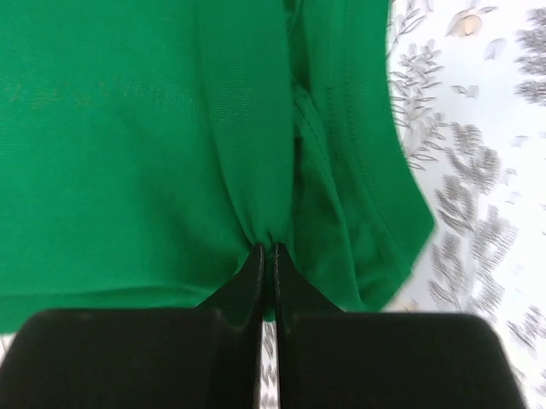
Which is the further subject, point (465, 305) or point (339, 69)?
point (465, 305)

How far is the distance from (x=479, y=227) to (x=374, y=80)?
0.082 m

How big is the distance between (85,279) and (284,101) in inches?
4.72

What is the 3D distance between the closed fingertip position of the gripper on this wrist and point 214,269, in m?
0.027

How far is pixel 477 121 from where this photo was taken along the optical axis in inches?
5.58

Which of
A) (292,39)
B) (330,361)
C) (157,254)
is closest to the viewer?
(330,361)

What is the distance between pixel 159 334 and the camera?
0.033 meters

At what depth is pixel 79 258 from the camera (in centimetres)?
15.3

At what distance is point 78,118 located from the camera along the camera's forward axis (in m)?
0.142

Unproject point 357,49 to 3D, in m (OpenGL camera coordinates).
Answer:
(0.034, 0.064, -0.134)

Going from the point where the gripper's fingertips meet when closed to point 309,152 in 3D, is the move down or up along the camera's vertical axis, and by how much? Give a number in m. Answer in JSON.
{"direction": "up", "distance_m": 0.042}

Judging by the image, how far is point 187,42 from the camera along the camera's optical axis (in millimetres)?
134

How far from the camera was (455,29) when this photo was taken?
0.135m

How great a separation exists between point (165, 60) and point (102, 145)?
0.149 feet

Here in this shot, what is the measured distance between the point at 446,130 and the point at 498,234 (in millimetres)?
54

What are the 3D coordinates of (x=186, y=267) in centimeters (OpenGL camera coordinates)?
(-4.0, -2.7, -15.3)

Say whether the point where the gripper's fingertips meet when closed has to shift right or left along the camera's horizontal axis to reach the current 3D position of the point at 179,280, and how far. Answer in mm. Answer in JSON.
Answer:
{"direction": "left", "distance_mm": 42}

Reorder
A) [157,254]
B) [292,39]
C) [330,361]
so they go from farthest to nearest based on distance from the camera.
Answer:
[157,254] → [292,39] → [330,361]

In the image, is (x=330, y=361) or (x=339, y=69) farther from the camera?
(x=339, y=69)

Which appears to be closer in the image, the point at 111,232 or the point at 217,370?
the point at 217,370

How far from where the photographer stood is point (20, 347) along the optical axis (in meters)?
0.032

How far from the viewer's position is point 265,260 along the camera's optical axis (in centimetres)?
12.6

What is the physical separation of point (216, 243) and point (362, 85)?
9.2cm

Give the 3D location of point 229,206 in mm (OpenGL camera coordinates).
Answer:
(-19, 1, -148)

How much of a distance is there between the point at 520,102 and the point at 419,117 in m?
0.042

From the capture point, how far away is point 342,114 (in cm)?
13.8

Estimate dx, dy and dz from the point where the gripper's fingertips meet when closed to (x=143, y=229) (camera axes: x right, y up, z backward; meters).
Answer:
(-0.057, 0.009, -0.001)
